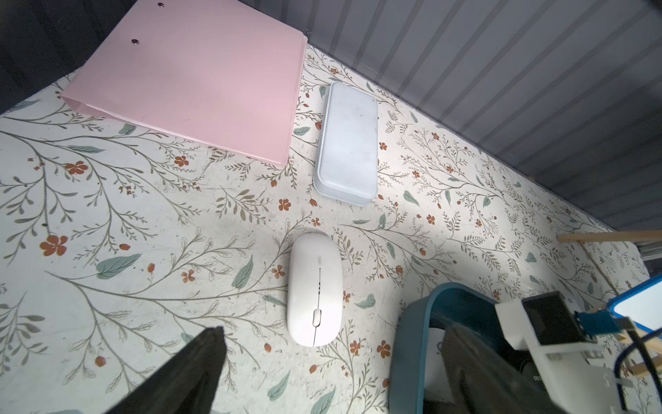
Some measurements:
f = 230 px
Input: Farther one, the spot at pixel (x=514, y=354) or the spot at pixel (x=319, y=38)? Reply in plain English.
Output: It's the spot at pixel (x=319, y=38).
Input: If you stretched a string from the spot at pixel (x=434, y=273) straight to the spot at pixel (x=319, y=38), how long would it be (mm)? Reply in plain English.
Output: Just about 477 mm.
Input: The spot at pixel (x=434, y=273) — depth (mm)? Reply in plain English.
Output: 333 mm from the camera.
